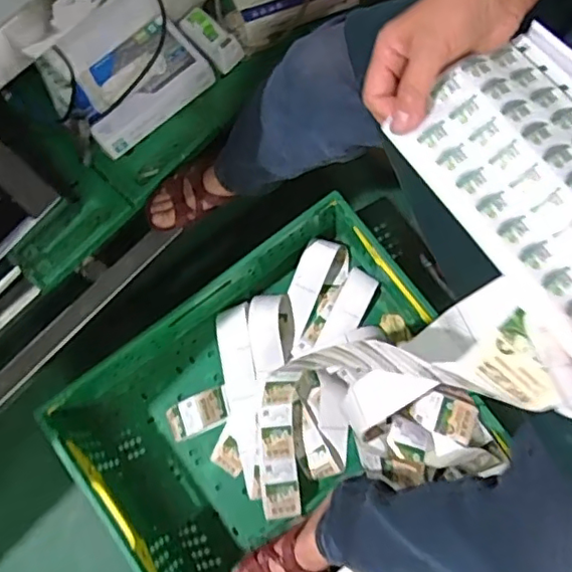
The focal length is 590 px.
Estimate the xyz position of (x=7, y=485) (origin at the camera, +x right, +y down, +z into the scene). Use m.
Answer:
(-0.509, 0.362, 1.157)

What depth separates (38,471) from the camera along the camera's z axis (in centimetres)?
115.9

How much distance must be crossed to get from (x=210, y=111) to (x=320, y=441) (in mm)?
622

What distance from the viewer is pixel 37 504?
3.682 feet

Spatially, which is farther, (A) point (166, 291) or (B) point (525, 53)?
(A) point (166, 291)

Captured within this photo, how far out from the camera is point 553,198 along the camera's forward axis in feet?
1.17

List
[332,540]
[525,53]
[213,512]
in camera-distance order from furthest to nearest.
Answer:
[213,512]
[332,540]
[525,53]

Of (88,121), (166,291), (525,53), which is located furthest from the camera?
(166,291)

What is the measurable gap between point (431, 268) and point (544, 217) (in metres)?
0.81

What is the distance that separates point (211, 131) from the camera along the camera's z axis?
3.359ft

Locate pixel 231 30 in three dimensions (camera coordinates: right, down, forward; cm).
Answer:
(-9.6, -45.9, 103.2)

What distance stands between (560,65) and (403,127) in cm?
12.2

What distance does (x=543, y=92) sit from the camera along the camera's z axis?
383mm

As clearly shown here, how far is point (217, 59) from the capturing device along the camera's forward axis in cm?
98.1

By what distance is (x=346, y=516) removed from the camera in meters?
0.79

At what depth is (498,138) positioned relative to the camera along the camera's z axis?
0.37m

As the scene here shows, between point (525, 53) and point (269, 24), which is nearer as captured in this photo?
point (525, 53)

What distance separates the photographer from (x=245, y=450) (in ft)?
3.60

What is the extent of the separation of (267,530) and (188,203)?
0.59m

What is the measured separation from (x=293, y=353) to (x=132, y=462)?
0.34m

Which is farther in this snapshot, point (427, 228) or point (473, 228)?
point (427, 228)

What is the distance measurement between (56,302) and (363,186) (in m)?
0.64

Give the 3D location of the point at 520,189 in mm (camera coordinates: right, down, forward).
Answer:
(151, -62, 367)
